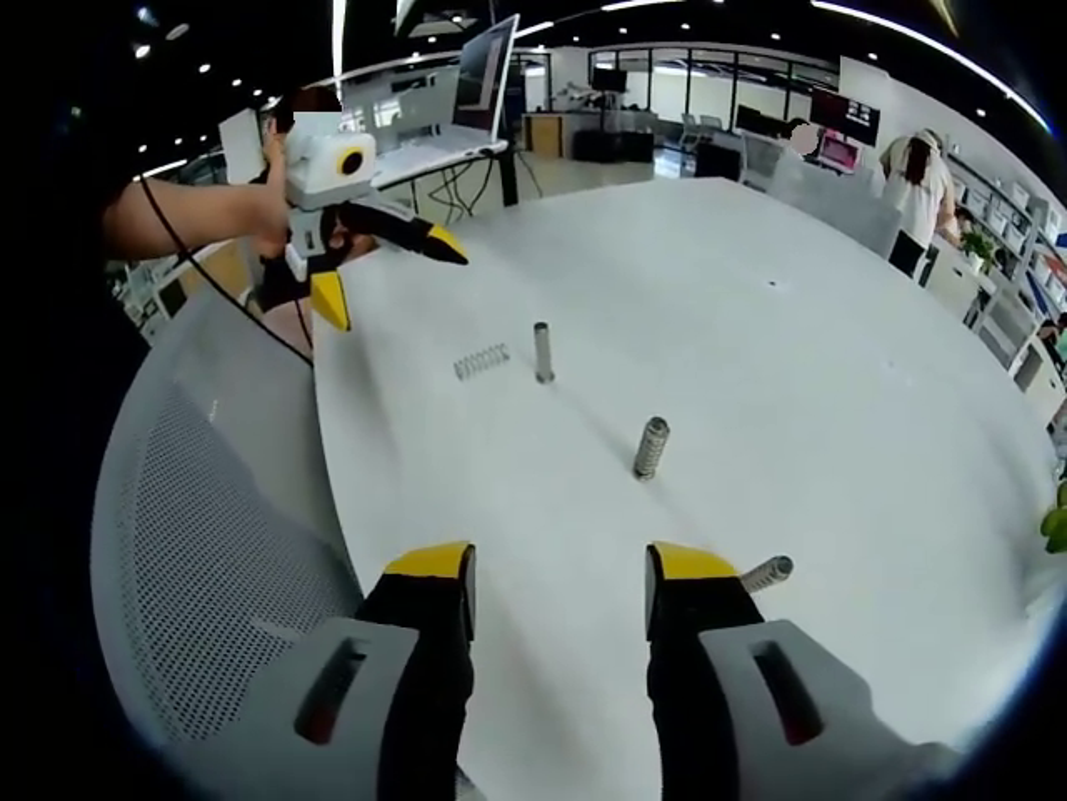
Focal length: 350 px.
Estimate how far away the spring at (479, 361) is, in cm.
34.4
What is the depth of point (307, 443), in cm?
28.5
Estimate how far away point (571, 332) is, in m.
0.359
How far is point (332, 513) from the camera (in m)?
0.258
